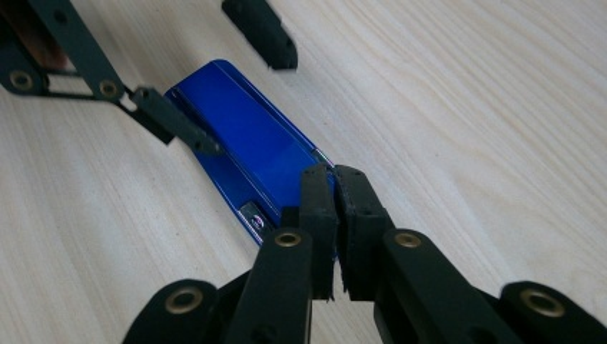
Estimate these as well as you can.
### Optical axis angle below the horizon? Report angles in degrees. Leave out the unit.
73

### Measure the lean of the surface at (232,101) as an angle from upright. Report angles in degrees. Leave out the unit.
86

